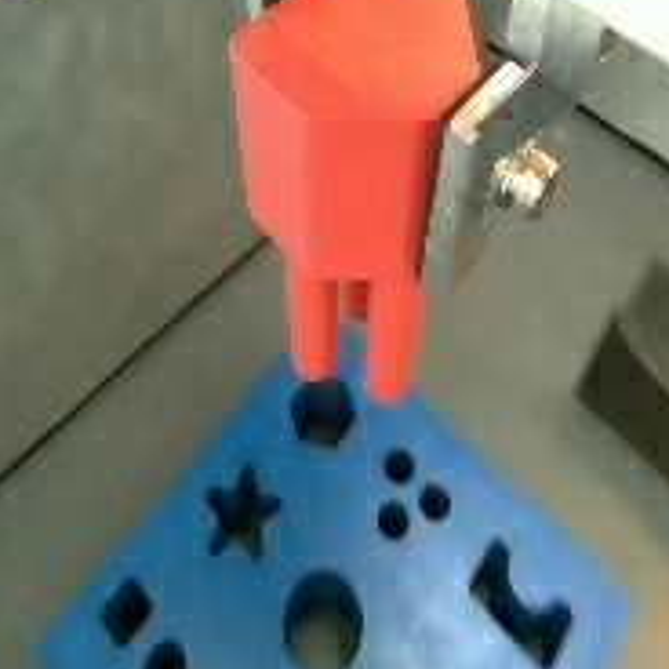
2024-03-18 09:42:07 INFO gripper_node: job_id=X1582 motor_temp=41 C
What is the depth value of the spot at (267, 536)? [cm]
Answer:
~32.8 cm
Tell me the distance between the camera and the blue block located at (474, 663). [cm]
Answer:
~30.0 cm
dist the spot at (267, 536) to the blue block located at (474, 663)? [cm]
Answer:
~12.1 cm
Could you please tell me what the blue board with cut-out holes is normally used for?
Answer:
Fitting matching shaped pieces
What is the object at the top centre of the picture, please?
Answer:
It is a red block with rounded pegs sticking out of its underside.
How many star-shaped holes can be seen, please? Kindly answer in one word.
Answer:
One
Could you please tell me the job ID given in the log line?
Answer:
X1582
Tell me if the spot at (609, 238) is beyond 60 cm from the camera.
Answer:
no
